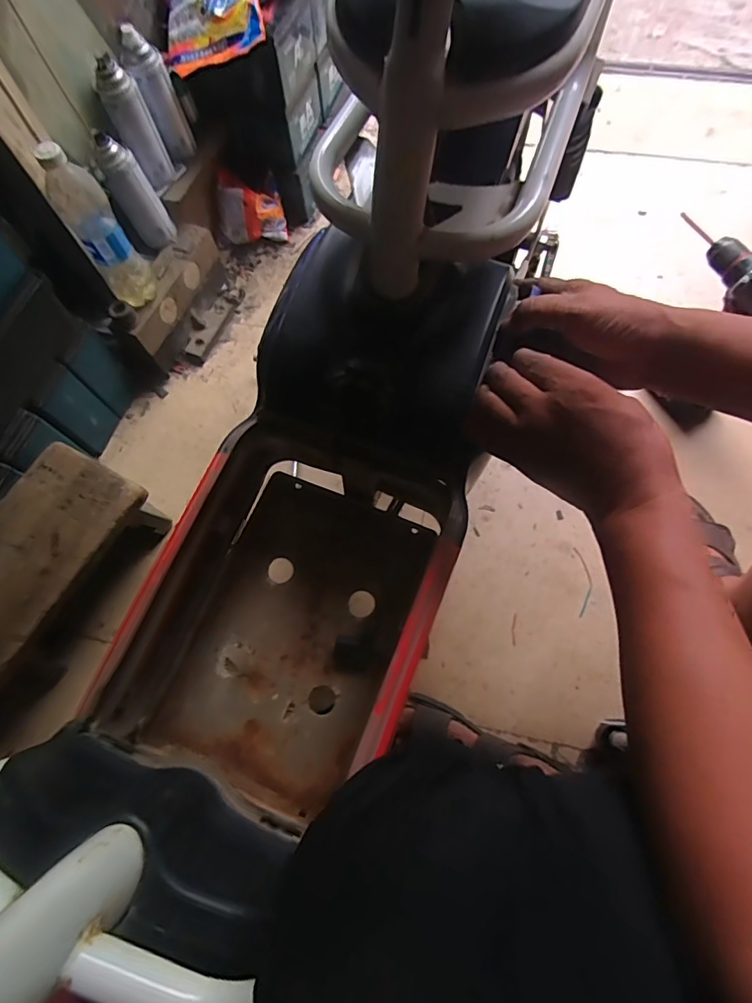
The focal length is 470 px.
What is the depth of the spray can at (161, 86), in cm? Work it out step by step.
Opposite edges: (122, 24), (193, 157)
Physical size ≈ 23.7 cm
Apparent size = √((193 - 122)² + (157 - 24)²) = 151 px
Distance = focal length · physical size / apparent size = 470 · 23.7 / 151 = 73.8 cm
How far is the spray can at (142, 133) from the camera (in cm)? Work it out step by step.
Opposite edges: (99, 55), (165, 192)
Physical size ≈ 22.9 cm
Apparent size = √((165 - 99)² + (192 - 55)²) = 152 px
Distance = focal length · physical size / apparent size = 470 · 22.9 / 152 = 70.8 cm
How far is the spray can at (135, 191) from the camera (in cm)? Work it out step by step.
Opposite edges: (95, 133), (165, 248)
Physical size ≈ 21.3 cm
Apparent size = √((165 - 95)² + (248 - 133)²) = 135 px
Distance = focal length · physical size / apparent size = 470 · 21.3 / 135 = 74.2 cm
